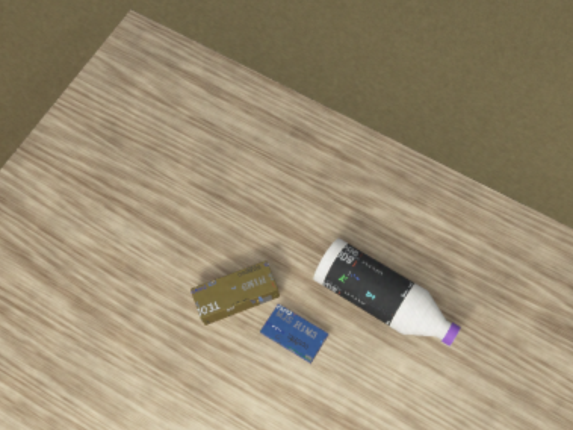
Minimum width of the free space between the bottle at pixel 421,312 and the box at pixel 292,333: 2.0 in
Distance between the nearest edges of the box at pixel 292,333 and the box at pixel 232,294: 0.4 in
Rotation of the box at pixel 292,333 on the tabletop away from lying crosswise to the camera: 33 deg
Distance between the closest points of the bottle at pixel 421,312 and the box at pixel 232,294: 2.0 in
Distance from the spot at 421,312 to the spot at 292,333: 7.0 in
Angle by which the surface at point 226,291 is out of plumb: 90 deg
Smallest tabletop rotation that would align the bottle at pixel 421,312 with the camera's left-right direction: 34 deg
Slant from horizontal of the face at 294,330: 0 deg
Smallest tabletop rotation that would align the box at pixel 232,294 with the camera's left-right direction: 21 deg
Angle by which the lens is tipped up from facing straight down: 23 deg
